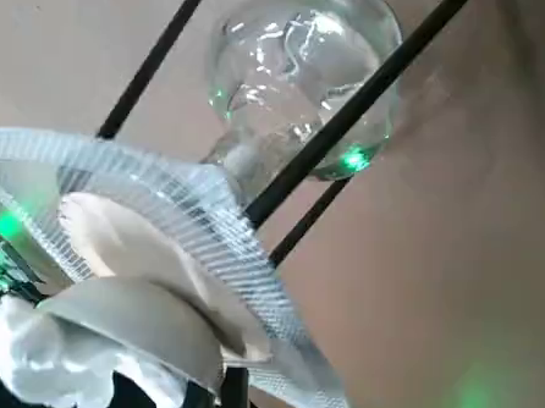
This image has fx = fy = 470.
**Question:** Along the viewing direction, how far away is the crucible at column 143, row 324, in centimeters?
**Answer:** approximately 12.9 cm

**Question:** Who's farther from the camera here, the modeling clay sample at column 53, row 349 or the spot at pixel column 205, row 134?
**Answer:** the spot at pixel column 205, row 134

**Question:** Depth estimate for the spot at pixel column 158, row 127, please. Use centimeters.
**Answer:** approximately 32.6 cm

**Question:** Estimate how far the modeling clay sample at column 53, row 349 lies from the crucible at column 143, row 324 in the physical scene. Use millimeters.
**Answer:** approximately 26 mm

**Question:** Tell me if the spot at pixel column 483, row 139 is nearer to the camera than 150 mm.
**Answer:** no

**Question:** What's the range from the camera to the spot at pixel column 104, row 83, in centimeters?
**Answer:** approximately 31.9 cm

